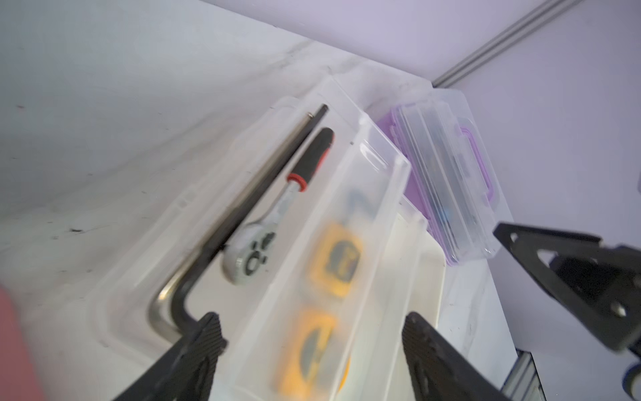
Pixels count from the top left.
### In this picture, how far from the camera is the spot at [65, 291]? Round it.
Approx. 7 inches

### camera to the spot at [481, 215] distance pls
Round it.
Approx. 15 inches

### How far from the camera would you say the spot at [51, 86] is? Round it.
Approx. 8 inches

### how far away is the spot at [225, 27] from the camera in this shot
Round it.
Approx. 12 inches

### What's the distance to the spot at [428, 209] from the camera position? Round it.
Approx. 16 inches

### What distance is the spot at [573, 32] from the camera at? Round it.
Approx. 19 inches

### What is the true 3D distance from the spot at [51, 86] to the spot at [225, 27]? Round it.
Approx. 8 inches

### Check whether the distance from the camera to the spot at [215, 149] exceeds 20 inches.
No

